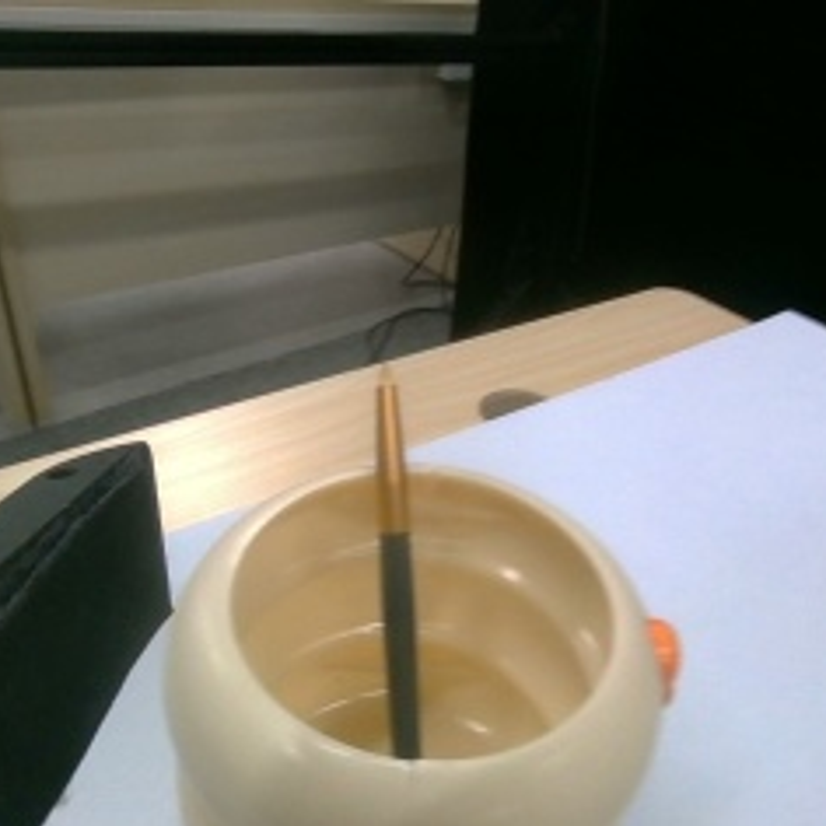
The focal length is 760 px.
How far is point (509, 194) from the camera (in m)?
1.364
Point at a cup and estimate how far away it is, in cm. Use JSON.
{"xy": [302, 747], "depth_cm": 12.3}
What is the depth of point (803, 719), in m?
0.257
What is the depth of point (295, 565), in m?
0.174
